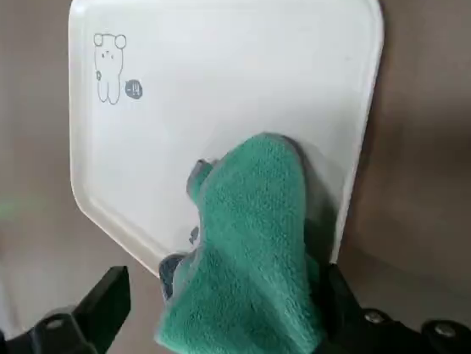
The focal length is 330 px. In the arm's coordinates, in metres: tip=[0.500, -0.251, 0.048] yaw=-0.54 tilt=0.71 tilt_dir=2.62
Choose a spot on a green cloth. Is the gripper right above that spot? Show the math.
Green cloth: pixel (241, 299)
Spot straight below the gripper: (230, 265)
Error right in the picture ~ 0.008 m
Error up in the picture ~ -0.014 m
Picture right, in the arm's axes = (cos(yaw), sin(yaw)) = (cos(-0.54), sin(-0.54)) = (0.858, -0.514)
Picture up, in the arm's axes = (-sin(yaw), cos(yaw)) = (0.514, 0.858)
Move = error right * picture right + error up * picture up = 0.008 * (0.858, -0.514) + (-0.014) * (0.514, 0.858) = (0.000, -0.016) m
New position = tip + move = (0.500, -0.251) + (0.000, -0.016) = (0.500, -0.267) m
Distance to move = sqrt(0.000**2 + (-0.016)**2) = 0.016 m
Lined up (within 0.02 m)? 0.016 < 0.02, so yes
